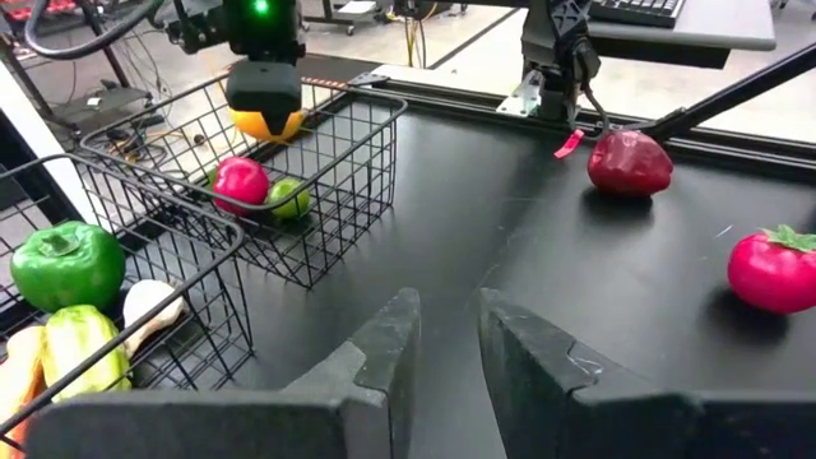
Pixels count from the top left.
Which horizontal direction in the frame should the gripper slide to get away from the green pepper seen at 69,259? Right.
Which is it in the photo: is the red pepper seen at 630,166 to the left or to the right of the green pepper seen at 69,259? Right.
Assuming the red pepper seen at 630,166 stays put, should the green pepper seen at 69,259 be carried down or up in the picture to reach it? Up.
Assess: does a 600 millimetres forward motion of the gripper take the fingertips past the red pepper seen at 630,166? Yes.
